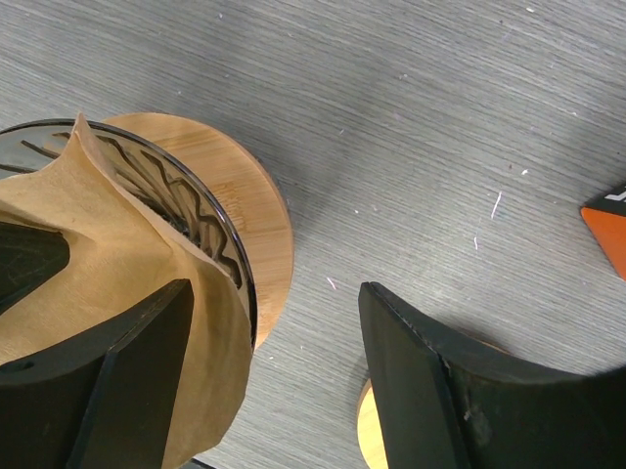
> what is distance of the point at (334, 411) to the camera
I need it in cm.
Maybe 30.6 centimeters.
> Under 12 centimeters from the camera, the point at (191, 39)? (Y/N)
N.
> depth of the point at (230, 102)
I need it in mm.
Close to 266 millimeters.
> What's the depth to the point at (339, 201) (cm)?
I'd estimate 27.5 centimeters.
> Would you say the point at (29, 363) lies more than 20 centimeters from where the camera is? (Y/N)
N.
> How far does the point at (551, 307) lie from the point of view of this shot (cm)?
28.2 centimeters from the camera.
